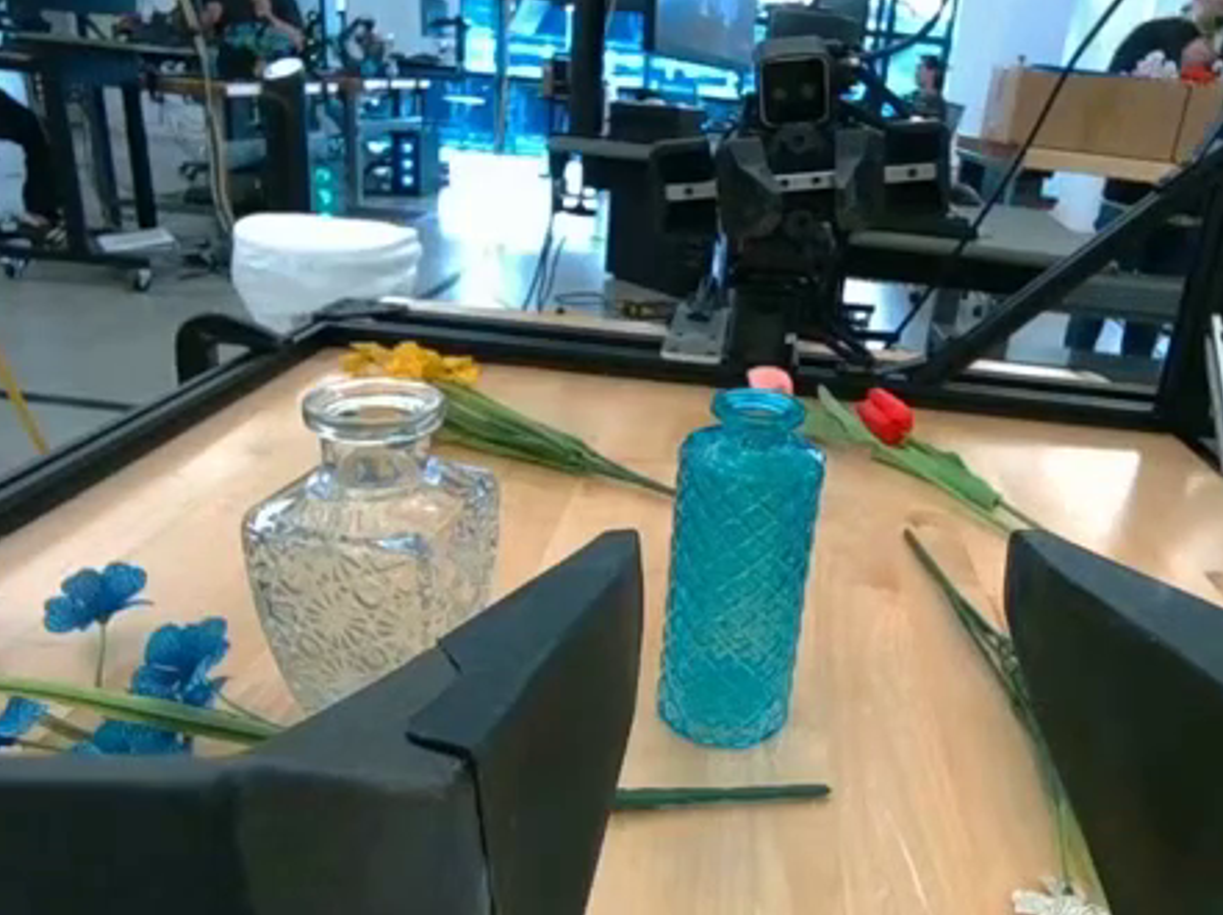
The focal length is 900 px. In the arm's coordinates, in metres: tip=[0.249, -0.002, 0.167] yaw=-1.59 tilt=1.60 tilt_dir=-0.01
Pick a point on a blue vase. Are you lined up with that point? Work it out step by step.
Blue vase: at (752, 464)
Spot straight below the gripper: below the picture
Gap right in the picture ≈ -0.003 m
Gap up in the picture ≈ 0.192 m
Picture right, in the arm's axes = (cos(yaw), sin(yaw)) = (cos(-1.59), sin(-1.59)) = (-0.019, -1.000)
Picture up, in the arm's axes = (-sin(yaw), cos(yaw)) = (1.000, -0.019)
Move = gap right × picture right + gap up × picture up = -0.003 × (-0.019, -1.000) + 0.192 × (1.000, -0.019) = (0.192, -0.001) m
New position = tip + move = (0.249, -0.002) + (0.192, -0.001) = (0.441, -0.003) m
Distance to move = √(0.192² + (-0.001)²) = 0.192 m
Lined up (within 0.02 m)? 0.192 ≥ 0.02, so no
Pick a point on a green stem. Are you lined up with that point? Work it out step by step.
Green stem: at (162, 713)
Spot straight below the gripper: below the picture
Gap right in the picture ≈ -0.184 m
Gap up in the picture ≈ 0.141 m
Picture right, in the arm's axes = (cos(yaw), sin(yaw)) = (cos(-1.59), sin(-1.59)) = (-0.019, -1.000)
Picture up, in the arm's axes = (-sin(yaw), cos(yaw)) = (1.000, -0.019)
Move = gap right × picture right + gap up × picture up = -0.184 × (-0.019, -1.000) + 0.141 × (1.000, -0.019) = (0.144, 0.181) m
New position = tip + move = (0.249, -0.002) + (0.144, 0.181) = (0.393, 0.179) m
Distance to move = √(0.144² + 0.181²) = 0.231 m
Lined up (within 0.02 m)? 0.231 ≥ 0.02, so no
